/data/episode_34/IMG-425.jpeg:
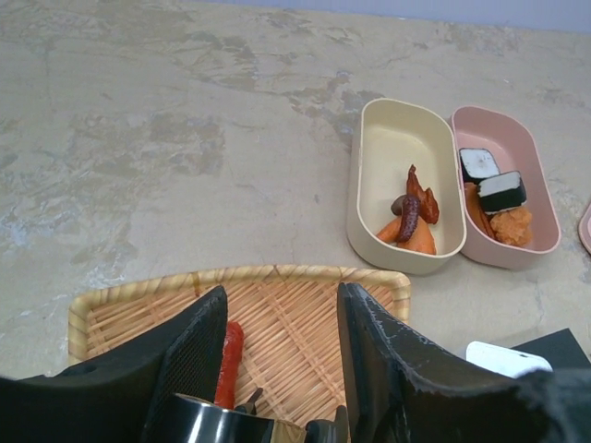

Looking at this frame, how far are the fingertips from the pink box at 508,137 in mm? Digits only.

423

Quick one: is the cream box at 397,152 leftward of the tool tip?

no

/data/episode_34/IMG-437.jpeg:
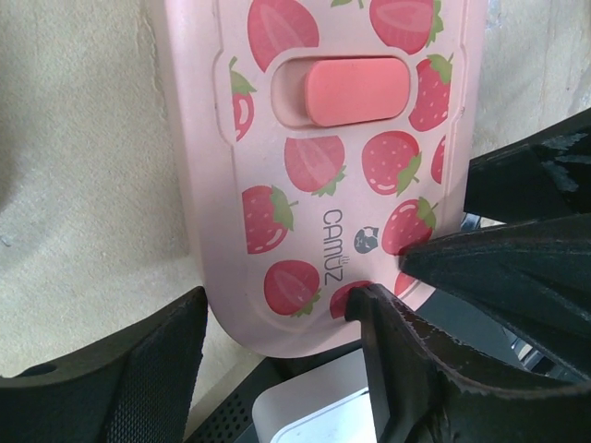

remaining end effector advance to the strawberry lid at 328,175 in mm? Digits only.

14

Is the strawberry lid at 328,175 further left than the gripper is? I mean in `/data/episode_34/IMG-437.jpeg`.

no

